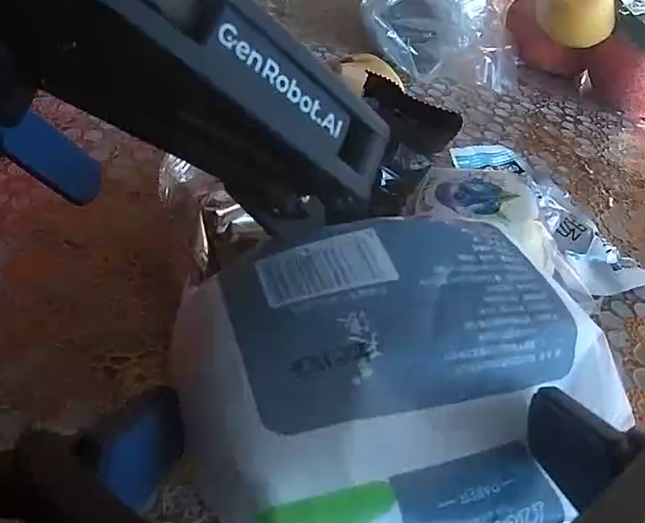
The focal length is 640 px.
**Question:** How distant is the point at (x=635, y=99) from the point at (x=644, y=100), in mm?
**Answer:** Around 7 millimeters.

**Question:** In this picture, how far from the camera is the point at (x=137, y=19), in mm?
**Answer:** Around 86 millimeters.

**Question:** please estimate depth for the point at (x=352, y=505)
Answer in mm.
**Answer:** Around 119 millimeters.

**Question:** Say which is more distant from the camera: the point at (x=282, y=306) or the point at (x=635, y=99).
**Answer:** The point at (x=635, y=99).

